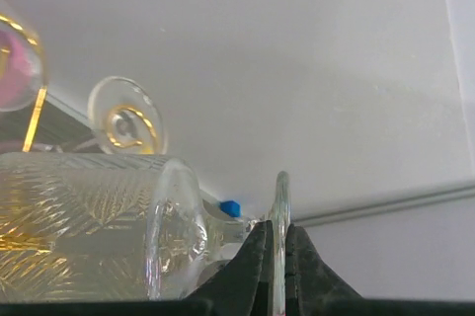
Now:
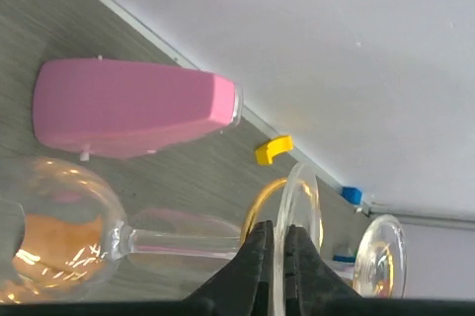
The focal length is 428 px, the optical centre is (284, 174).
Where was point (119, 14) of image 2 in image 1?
out of view
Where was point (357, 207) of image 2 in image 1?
[241, 221]
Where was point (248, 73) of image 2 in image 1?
[85, 82]
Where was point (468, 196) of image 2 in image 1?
[328, 181]
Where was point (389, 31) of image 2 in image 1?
[182, 11]
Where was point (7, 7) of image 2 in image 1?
out of view
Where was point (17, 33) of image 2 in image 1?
out of view
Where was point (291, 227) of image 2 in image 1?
on the gripper
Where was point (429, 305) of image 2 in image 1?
on the gripper
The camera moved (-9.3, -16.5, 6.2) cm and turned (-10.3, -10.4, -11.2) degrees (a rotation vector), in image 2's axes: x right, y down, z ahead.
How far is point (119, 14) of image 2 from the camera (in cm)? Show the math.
Same point in image 1: out of view, so can't triangulate
Estimated depth: about 49.5 cm
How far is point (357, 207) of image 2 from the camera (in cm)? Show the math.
Same point in image 1: (241, 221)
Lens distortion: small
With the camera's turn undone = (241, 221) rotated by (10.3, 10.4, 11.2) degrees = (318, 142)
Shift in y = 142 - 207 = -65 px
Pixels from centre = 142 - 174 = -32 px
Depth = (focal length * move down - pixels from centre * move ahead) / shift = (428 * (-16.5) - (-32) * 6.2) / (-65) = (-7062 - (-198.4)) / (-65) = -6863.6 / (-65) = 105.6 cm
